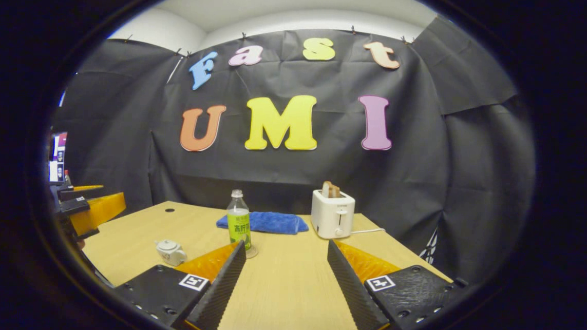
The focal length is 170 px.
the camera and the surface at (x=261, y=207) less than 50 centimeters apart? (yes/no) No
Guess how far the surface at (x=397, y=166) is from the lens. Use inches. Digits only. 26.4
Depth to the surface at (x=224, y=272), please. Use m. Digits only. 0.079
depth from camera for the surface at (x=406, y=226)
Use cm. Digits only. 63.1
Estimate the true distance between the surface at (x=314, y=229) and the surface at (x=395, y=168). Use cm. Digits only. 49.0
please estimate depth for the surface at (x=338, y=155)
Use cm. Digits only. 73.6
